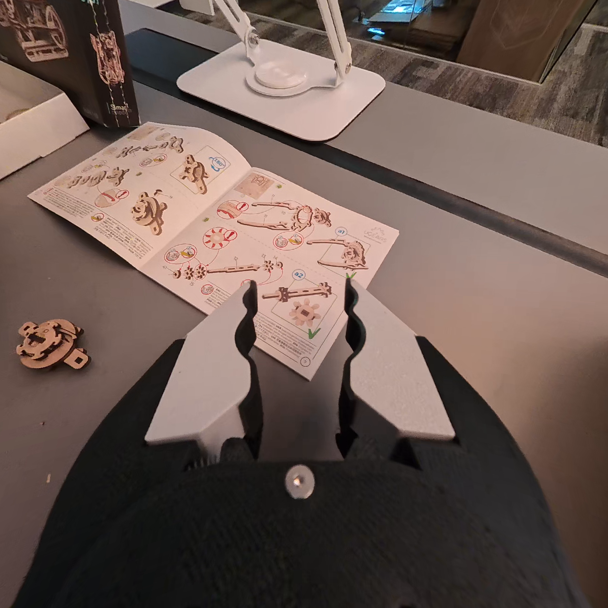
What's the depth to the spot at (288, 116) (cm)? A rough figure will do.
28 cm

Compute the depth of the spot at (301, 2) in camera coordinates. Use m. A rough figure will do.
2.45 m

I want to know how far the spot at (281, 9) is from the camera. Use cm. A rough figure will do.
237 cm

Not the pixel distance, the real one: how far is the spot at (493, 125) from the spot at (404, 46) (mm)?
2596 mm

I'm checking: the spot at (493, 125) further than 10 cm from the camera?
yep

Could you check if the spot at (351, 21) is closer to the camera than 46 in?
nope

